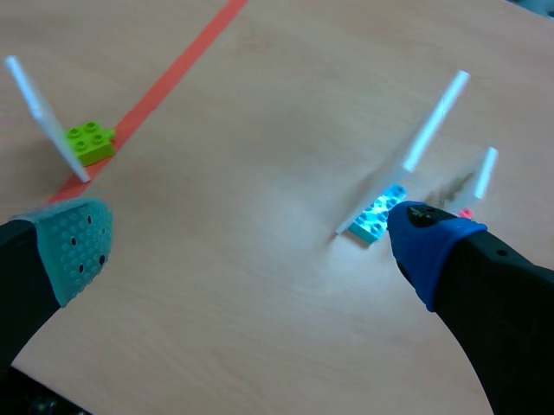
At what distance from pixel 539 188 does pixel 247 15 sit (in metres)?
0.41

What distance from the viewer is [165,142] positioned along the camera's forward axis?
349mm

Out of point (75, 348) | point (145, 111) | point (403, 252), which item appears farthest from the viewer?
point (145, 111)

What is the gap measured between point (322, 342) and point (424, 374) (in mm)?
96

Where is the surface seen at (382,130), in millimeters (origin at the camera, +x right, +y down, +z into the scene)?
(115, -87, 389)

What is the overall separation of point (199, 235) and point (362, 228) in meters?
0.15

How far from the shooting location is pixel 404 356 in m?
0.30

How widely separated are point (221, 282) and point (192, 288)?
0.084 feet

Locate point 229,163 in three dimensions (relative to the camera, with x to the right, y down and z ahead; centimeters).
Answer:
(-5.4, -4.3, 34.9)

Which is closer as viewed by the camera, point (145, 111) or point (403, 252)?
point (403, 252)

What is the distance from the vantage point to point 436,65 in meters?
0.44

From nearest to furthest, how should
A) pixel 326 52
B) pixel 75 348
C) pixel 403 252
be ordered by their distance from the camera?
pixel 403 252, pixel 75 348, pixel 326 52

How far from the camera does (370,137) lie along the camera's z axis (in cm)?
38.3

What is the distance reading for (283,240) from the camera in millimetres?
327

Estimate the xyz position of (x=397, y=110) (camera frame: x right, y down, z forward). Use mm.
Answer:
(137, -114, 402)

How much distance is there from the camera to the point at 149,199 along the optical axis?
32.6 centimetres

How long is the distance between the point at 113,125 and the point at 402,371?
367 millimetres

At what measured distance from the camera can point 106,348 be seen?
27.6cm

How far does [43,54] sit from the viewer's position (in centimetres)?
36.8

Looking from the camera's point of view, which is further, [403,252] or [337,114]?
[337,114]

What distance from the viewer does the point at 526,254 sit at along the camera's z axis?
355 millimetres

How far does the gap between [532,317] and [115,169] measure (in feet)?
1.14
